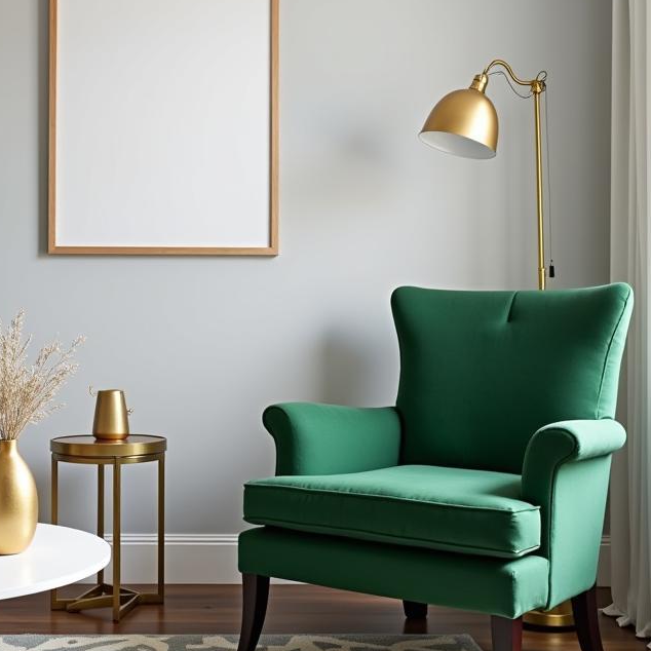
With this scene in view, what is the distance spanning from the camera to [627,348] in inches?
134

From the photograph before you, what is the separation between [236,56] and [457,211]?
37.1 inches

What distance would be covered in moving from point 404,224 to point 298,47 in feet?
2.37

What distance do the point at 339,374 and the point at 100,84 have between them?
4.30ft

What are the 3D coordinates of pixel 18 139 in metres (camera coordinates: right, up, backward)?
(-1.07, 0.65, -3.56)

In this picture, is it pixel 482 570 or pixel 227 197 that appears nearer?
pixel 482 570

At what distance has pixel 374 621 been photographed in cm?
317

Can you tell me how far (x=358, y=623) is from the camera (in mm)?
3136

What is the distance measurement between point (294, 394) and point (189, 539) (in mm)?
625

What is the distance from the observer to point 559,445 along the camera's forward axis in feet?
8.02

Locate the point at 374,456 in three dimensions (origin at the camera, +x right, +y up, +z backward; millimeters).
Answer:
(143, -387, -3079)

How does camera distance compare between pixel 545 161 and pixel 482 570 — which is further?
pixel 545 161

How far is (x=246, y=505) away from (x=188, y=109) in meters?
1.53

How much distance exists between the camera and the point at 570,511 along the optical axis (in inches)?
101

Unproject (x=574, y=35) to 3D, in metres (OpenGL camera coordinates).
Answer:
(0.87, 1.02, -3.72)

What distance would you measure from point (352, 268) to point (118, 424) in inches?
39.5

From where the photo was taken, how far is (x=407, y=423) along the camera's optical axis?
325 centimetres

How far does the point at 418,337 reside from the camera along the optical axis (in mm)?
3266

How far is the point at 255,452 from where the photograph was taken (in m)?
3.65

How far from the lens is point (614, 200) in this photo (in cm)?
346

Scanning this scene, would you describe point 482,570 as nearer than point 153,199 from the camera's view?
Yes
